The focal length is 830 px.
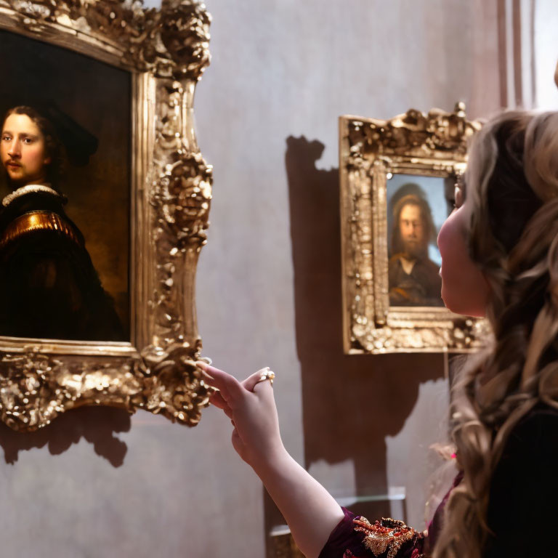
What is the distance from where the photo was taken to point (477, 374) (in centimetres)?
157

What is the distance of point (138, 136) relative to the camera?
326 cm

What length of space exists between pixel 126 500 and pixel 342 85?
2299 millimetres

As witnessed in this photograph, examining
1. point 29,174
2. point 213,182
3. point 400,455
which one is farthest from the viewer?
point 400,455

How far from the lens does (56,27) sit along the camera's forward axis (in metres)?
3.00

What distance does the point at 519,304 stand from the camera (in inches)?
58.2

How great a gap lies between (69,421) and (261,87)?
1807 mm

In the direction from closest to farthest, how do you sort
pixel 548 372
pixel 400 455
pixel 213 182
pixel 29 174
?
pixel 548 372, pixel 29 174, pixel 213 182, pixel 400 455

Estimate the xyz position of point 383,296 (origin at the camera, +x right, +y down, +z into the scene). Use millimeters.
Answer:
(507, 86, 4020)

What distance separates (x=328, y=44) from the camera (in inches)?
166

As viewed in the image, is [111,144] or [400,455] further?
[400,455]

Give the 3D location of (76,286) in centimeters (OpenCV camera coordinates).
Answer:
(-73, 3, 302)

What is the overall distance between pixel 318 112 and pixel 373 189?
0.48 m

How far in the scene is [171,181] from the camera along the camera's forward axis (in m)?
3.30

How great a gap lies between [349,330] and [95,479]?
137cm

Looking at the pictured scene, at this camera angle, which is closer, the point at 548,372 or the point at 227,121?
the point at 548,372

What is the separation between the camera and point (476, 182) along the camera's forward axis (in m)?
1.53

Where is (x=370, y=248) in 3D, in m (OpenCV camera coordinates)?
(0.44, -0.15, 4.04)

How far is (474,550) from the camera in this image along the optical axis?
136 centimetres

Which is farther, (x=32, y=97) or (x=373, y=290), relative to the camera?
(x=373, y=290)

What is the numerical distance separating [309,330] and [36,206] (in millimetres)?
1549

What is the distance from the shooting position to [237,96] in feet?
12.6

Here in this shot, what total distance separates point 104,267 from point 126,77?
0.76 metres
